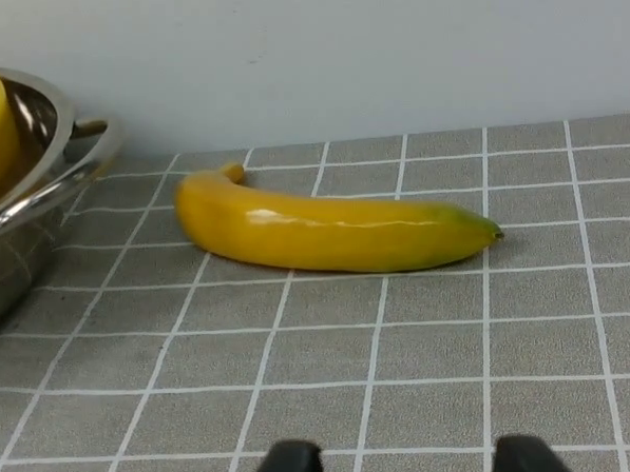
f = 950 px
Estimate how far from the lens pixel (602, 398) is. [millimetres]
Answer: The camera is separated from pixel (602, 398) by 372 millimetres.
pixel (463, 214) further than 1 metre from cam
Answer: no
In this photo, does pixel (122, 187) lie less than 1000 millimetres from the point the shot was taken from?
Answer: yes
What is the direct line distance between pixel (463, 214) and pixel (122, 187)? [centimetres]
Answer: The actual distance between pixel (463, 214) and pixel (122, 187) is close to 23.8 centimetres.
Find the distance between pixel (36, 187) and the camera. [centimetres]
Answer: The estimated depth of pixel (36, 187) from the camera is 43.9 centimetres.
